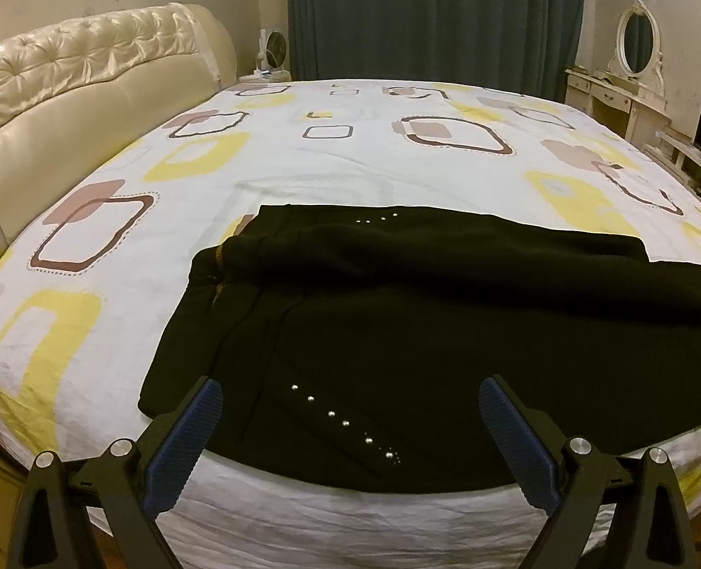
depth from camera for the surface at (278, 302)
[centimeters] About 26.6 cm.
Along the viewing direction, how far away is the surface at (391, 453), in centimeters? About 17.3 cm.
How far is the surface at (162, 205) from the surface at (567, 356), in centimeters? About 56.5 cm.
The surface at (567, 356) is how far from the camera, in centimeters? About 21.5 cm.
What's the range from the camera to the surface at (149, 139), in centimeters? About 77.1 cm.
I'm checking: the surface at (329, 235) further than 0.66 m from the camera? Nope.
